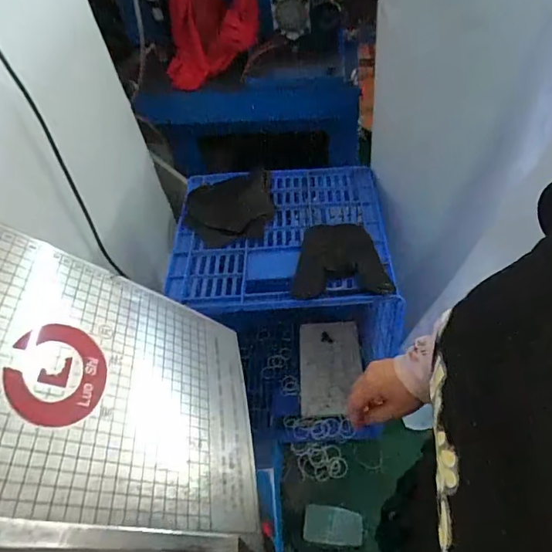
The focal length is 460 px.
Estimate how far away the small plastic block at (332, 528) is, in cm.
111.4
